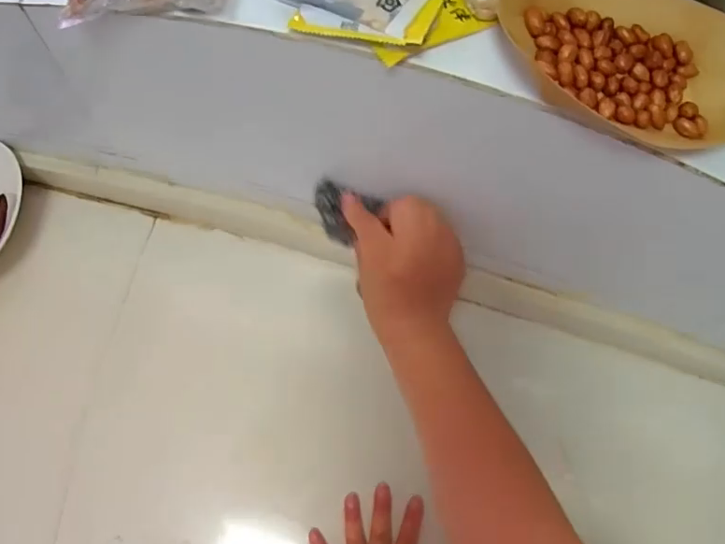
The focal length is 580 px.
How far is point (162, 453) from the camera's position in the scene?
0.537m

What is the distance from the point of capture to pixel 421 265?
43.1cm

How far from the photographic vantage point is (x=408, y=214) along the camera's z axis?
0.432 metres

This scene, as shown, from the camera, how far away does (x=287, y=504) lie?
547 millimetres

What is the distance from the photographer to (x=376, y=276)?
44.1cm

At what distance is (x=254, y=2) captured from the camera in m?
0.304

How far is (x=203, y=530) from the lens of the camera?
1.679 feet

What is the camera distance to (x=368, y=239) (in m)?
0.446
